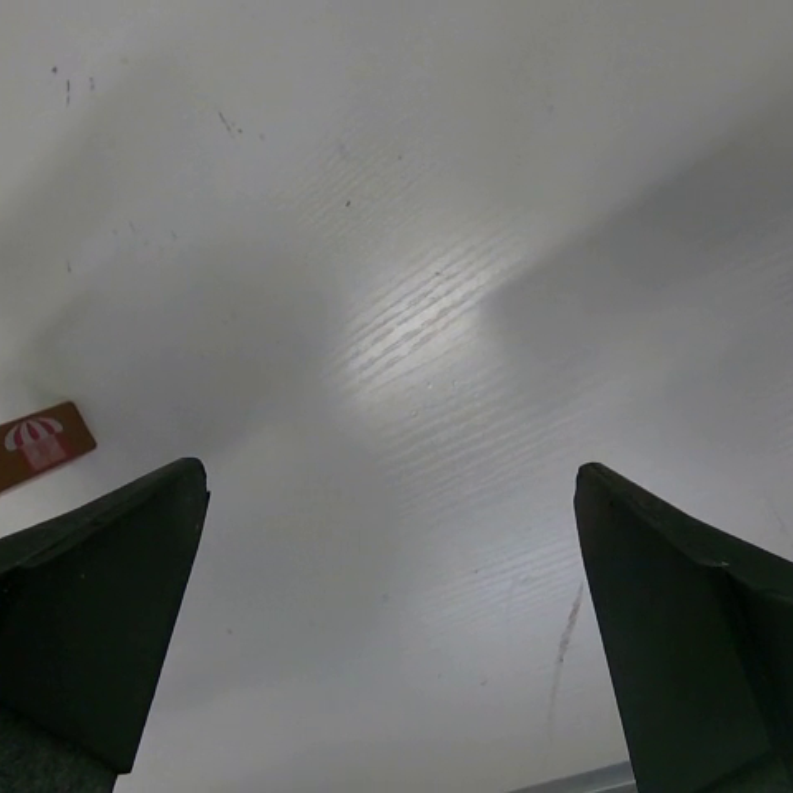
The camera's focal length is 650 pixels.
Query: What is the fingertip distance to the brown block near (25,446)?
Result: 24.7 cm
